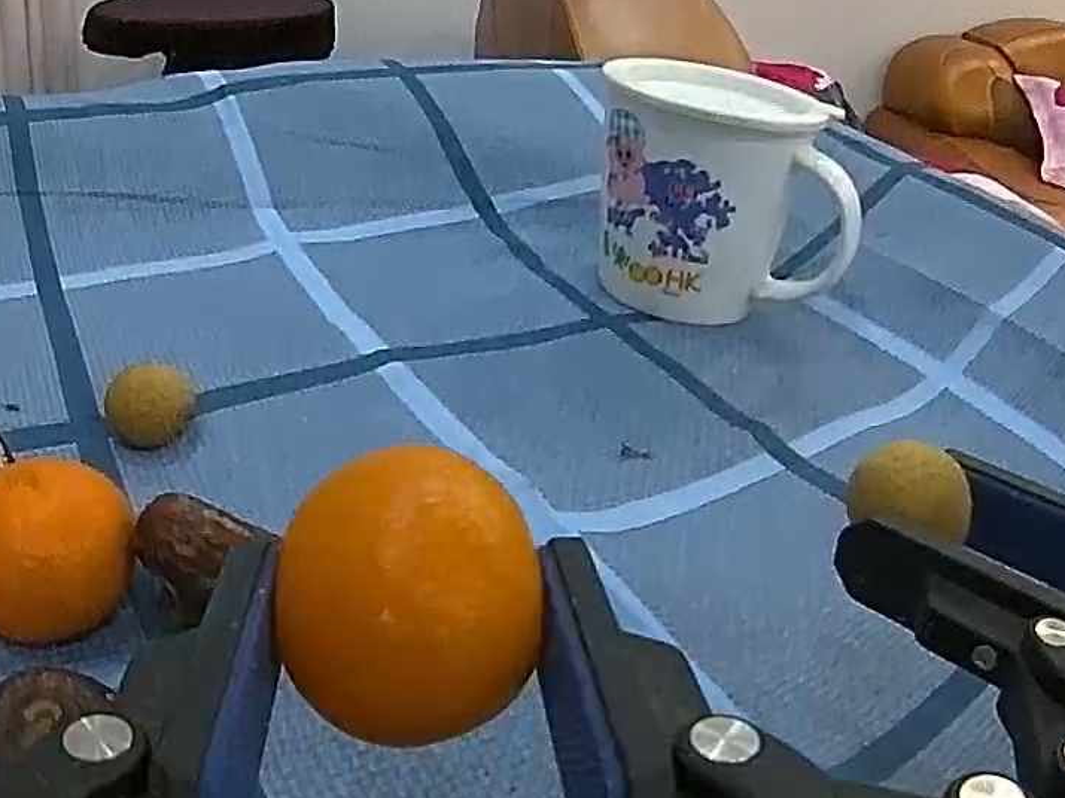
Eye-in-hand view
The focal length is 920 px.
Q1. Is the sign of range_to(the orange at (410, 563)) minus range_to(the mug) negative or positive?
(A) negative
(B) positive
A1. (A)

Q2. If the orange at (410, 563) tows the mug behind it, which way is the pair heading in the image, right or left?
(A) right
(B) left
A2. (B)

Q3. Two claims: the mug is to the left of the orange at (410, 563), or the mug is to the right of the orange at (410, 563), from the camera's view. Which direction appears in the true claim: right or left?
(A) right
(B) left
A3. (A)

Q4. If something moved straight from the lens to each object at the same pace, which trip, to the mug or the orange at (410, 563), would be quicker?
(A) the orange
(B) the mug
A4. (A)

